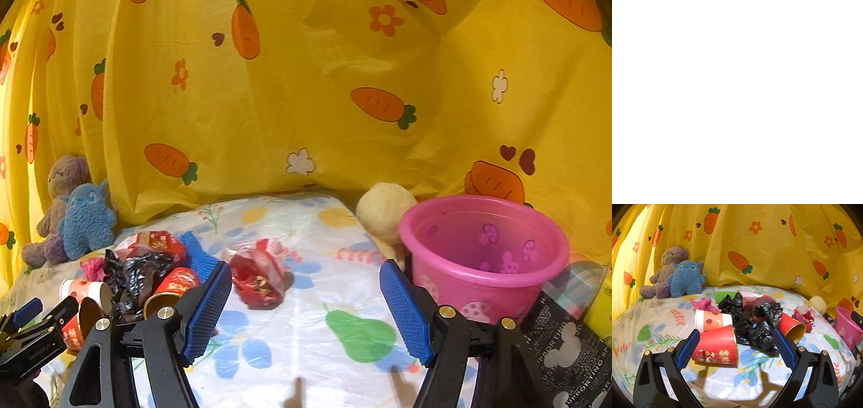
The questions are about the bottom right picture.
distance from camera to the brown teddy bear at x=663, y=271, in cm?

I'd say 43.8 cm.

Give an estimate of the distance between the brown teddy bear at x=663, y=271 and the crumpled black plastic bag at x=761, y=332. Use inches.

They're about 24.1 in apart.

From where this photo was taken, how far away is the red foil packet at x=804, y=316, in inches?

Roughly 9.2 in.

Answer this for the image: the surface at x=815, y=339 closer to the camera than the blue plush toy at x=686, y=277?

yes

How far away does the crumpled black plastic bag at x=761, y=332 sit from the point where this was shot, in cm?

Its depth is about 18.5 cm.

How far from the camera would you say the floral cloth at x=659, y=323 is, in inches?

About 9.1 in.

